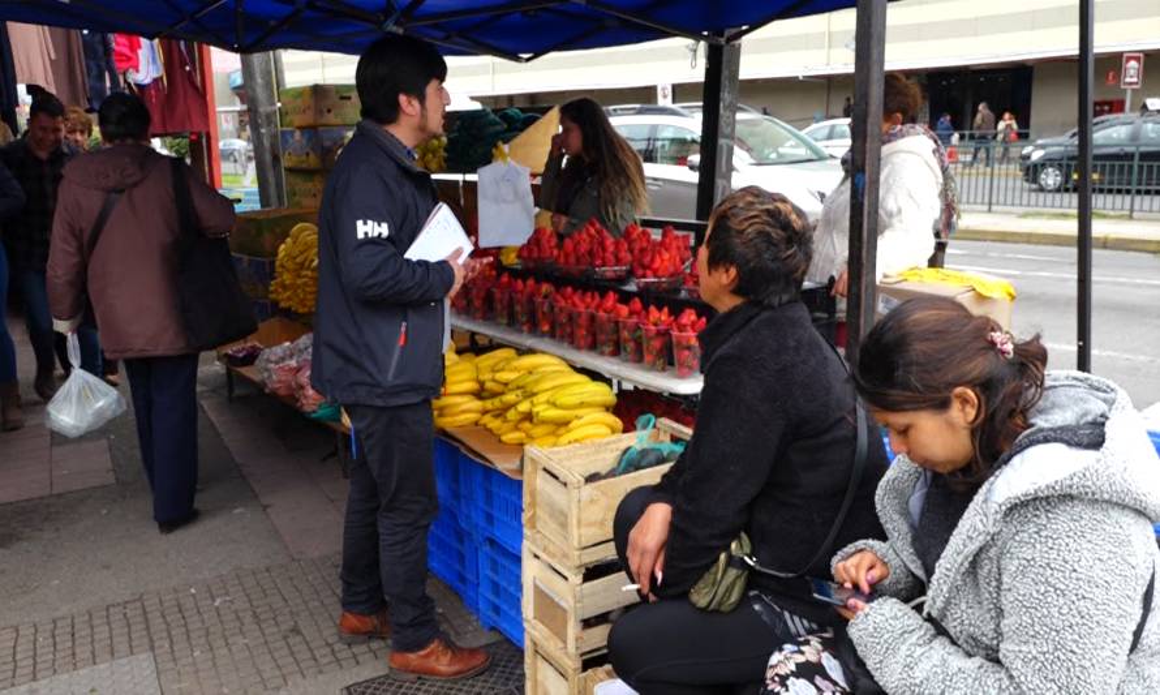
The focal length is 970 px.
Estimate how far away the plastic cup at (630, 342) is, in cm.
389.6
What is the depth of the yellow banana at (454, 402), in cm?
403.1
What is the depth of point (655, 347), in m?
3.764
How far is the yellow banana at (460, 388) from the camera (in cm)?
411.7
